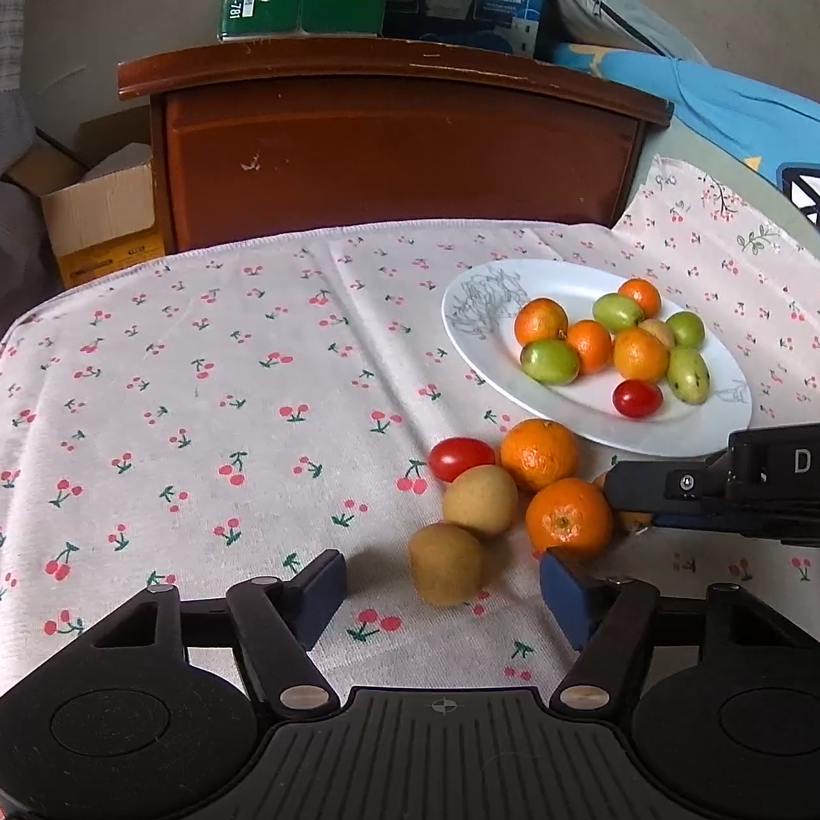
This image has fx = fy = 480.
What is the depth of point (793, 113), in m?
0.255
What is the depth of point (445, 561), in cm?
15.2
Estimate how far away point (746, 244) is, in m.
0.346
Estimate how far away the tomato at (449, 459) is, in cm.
19.8
